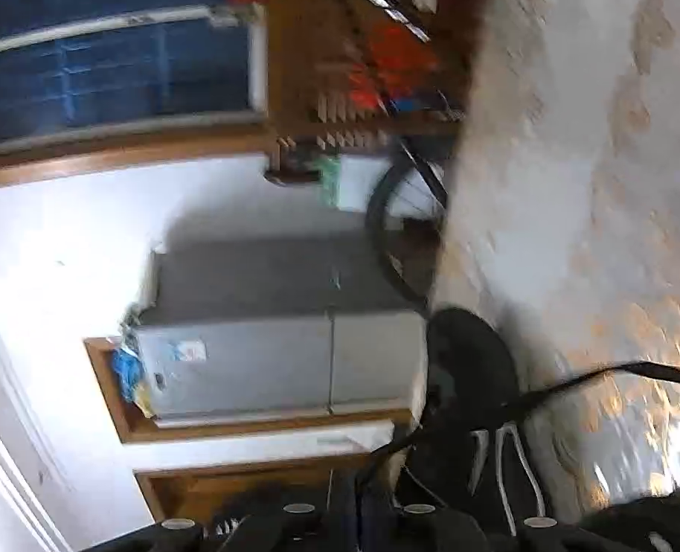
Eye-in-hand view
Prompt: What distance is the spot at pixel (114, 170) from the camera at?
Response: 7.3 ft.

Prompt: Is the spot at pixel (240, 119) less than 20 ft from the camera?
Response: Yes.

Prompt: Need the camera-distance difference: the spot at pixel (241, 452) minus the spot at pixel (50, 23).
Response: 4.6 ft.

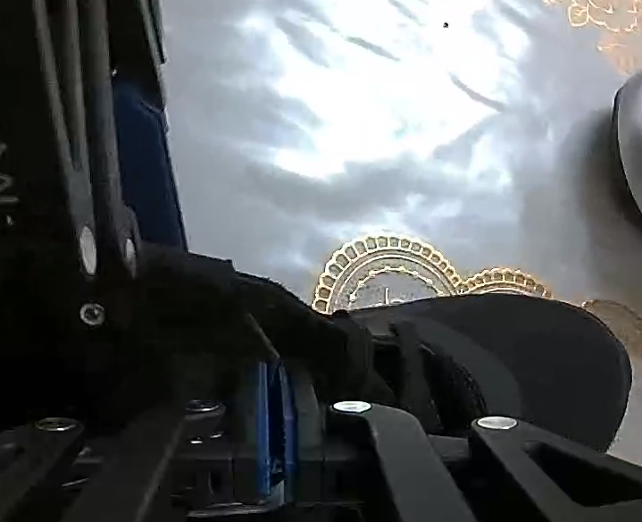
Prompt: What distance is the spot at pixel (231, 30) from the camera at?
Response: 1.0 ft.

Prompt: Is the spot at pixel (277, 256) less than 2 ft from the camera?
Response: Yes.

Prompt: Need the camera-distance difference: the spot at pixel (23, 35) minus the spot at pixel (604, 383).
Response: -0.5 ft.

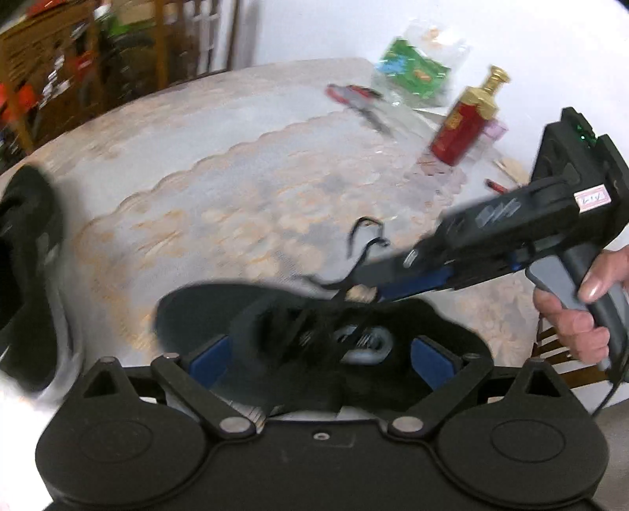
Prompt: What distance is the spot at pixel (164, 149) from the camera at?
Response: 1.1 ft.

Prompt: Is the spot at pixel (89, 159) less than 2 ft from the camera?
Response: Yes.

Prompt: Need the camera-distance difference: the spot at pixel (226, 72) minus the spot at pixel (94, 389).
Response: 1.5 ft.

